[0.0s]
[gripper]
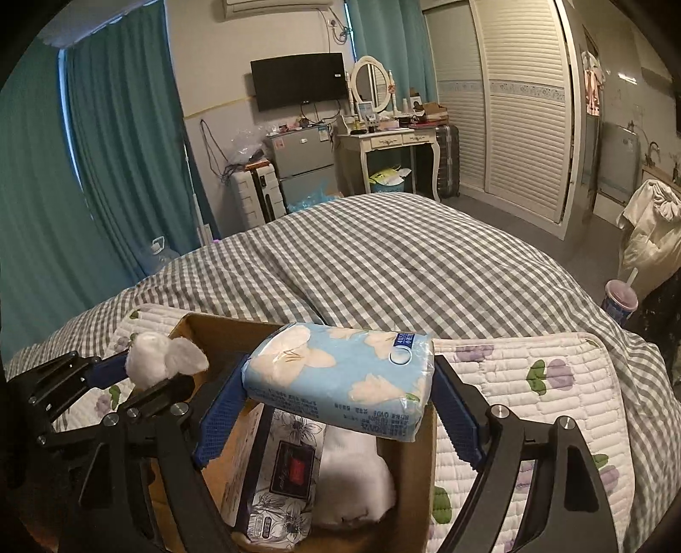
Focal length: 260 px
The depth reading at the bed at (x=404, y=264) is 38.0 centimeters.
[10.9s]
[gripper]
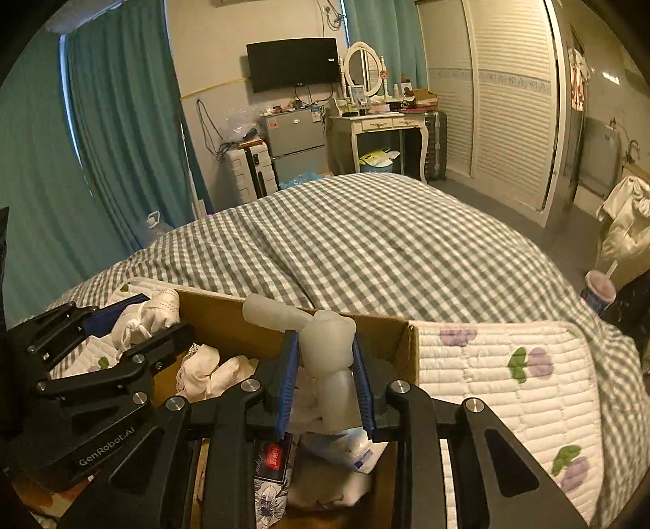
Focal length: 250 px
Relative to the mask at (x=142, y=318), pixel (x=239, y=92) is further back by 131.6 centimeters.
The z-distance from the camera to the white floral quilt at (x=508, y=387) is 18.7 centimeters.
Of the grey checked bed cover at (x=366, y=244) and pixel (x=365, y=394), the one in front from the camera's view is pixel (x=365, y=394).
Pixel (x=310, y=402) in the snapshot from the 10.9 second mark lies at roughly 11.2 centimeters from the camera.
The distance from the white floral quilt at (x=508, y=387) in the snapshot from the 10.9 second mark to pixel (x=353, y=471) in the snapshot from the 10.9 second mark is 18.0 centimeters.
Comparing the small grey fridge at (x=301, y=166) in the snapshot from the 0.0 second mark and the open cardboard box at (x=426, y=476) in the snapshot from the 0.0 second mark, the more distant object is the small grey fridge.
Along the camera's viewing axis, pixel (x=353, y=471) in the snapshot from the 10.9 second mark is 13.1 centimeters out.
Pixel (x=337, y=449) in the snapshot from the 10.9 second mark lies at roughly 11.1 centimeters from the camera.
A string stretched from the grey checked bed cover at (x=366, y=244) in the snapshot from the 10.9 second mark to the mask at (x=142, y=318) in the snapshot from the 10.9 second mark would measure 30.8 centimeters.
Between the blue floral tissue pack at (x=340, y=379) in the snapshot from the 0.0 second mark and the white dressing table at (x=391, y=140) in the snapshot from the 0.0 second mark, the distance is 198.8 centimeters.
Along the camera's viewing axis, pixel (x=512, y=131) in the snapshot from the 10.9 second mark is 130.8 centimeters out.
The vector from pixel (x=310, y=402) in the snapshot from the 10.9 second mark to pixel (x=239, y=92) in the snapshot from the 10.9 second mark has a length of 205.0 centimeters.
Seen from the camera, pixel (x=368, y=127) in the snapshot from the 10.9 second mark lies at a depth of 160.8 centimeters.
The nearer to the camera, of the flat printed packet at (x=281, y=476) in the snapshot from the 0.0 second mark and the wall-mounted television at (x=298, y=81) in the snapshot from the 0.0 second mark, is the flat printed packet.
